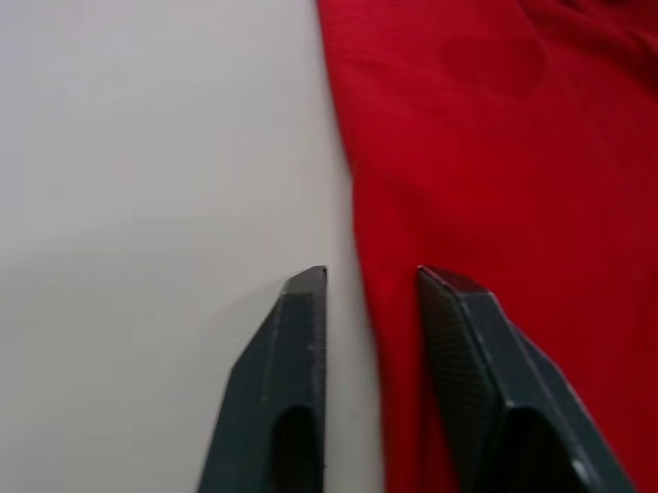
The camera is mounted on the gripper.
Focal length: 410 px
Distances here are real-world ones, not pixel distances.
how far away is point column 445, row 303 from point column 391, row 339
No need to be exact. My estimate is 2 cm.
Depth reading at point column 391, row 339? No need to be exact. About 9 cm from the camera.
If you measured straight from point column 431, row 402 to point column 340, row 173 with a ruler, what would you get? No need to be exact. About 7 cm, straight-line.
